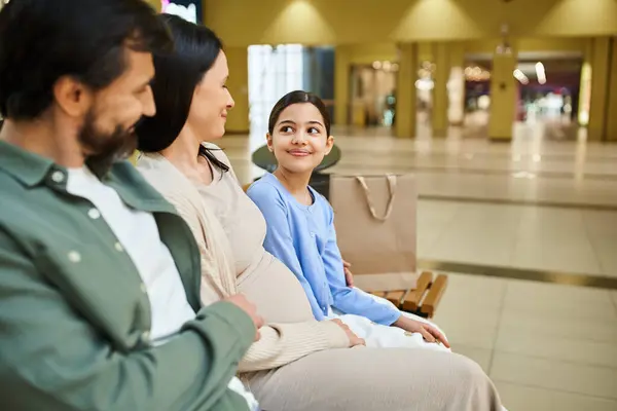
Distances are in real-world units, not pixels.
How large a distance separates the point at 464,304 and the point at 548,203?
3.98m

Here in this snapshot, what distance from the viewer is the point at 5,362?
733 millimetres

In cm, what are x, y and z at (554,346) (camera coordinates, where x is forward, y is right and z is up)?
(302, 122, -70)

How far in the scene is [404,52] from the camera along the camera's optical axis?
18.8 metres

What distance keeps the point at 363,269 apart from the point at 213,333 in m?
1.66

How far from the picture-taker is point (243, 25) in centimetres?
1628

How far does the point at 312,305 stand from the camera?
1.67m

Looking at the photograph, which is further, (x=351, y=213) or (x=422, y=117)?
(x=422, y=117)

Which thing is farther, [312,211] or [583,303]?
[583,303]

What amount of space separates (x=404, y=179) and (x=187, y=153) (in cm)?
129

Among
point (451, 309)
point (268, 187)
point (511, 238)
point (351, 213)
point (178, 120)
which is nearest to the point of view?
point (178, 120)

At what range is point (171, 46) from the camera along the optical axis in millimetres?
958

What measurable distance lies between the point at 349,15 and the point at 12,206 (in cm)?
1574

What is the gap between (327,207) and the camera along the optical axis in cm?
198

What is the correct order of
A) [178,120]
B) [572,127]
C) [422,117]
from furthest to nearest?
[422,117] > [572,127] > [178,120]

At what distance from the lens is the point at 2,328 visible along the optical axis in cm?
74

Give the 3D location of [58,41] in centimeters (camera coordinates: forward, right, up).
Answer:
(80, -33, 22)

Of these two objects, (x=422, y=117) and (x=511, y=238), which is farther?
(x=422, y=117)

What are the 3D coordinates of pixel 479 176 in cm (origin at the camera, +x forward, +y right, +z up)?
(970, 274, 47)

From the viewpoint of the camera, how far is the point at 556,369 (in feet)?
9.05

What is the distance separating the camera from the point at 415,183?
249 cm

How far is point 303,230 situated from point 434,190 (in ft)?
21.8

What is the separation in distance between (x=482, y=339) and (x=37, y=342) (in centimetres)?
271
